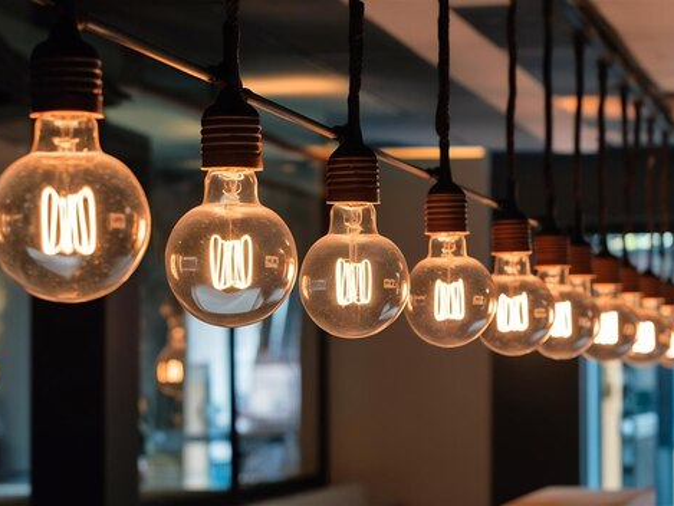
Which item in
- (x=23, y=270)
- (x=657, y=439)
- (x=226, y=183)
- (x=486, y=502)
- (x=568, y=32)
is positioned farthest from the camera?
(x=657, y=439)

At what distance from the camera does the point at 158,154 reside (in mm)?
6181

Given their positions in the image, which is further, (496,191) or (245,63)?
(496,191)

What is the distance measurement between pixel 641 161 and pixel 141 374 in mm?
3519

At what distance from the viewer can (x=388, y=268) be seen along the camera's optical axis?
224cm

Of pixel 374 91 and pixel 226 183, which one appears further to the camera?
pixel 374 91

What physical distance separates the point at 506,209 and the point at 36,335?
2392 millimetres

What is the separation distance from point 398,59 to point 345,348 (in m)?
3.14

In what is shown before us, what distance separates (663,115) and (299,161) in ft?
6.14

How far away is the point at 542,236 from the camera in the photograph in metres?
3.79

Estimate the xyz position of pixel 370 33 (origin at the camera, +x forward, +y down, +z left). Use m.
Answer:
(5.74, -0.77, -0.12)

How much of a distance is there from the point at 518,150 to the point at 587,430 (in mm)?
1616

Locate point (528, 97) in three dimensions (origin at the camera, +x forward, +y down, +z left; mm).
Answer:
(7220, -694, -851)

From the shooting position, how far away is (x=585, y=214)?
29.2 ft

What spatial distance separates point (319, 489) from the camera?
8.68 meters

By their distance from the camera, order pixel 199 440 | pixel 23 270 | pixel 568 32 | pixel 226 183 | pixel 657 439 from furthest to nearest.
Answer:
pixel 657 439, pixel 199 440, pixel 568 32, pixel 226 183, pixel 23 270

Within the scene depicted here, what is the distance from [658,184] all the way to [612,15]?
3402mm

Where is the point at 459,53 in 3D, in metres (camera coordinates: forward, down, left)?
(6.13, -0.75, -0.46)

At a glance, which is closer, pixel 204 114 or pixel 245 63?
pixel 204 114

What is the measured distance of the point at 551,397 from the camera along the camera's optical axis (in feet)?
29.6

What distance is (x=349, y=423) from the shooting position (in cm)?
912

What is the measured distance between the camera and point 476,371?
912 cm

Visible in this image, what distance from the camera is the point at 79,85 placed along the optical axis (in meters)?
1.56
